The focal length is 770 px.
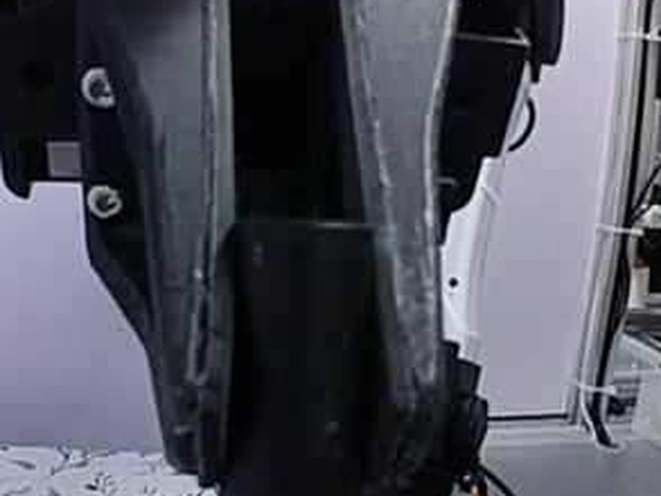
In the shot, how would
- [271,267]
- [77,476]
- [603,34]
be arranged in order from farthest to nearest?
[603,34] → [77,476] → [271,267]

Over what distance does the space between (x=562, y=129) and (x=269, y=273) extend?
0.67 meters

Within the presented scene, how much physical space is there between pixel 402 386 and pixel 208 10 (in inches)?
2.10

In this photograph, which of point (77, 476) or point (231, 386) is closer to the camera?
point (231, 386)

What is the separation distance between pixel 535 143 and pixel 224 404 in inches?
25.89

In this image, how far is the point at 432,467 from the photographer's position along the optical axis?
1.441 feet

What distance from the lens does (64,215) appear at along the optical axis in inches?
24.58

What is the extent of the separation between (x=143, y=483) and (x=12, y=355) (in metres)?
0.19

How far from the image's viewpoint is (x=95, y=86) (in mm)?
111

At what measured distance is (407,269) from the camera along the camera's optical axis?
78mm

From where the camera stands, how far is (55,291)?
2.096 feet

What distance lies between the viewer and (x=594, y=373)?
726mm

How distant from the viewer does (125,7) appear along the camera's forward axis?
0.09m

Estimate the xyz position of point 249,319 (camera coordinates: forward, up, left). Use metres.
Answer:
(0.073, -0.007, 0.008)

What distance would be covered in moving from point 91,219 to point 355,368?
0.07 meters

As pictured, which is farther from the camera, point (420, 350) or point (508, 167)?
point (508, 167)

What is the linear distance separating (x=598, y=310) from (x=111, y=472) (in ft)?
1.55

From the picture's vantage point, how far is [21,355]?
644 millimetres

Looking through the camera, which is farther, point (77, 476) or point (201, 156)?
point (77, 476)

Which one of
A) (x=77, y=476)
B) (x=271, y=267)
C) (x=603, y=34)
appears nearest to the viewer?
(x=271, y=267)

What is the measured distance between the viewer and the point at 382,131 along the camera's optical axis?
8.8cm

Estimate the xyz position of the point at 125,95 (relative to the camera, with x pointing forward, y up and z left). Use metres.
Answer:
(0.090, 0.019, 0.025)

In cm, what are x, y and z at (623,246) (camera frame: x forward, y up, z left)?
(70.0, 0.3, -28.0)
